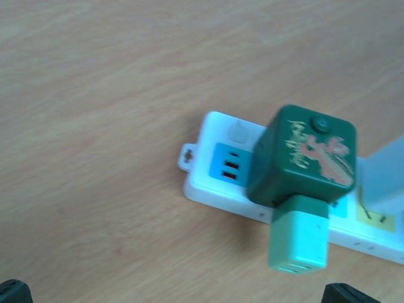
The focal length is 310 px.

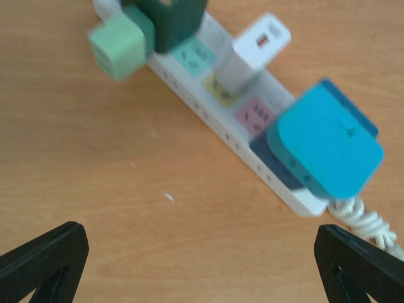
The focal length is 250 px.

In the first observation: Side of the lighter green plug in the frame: right.
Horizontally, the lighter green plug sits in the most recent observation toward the left.
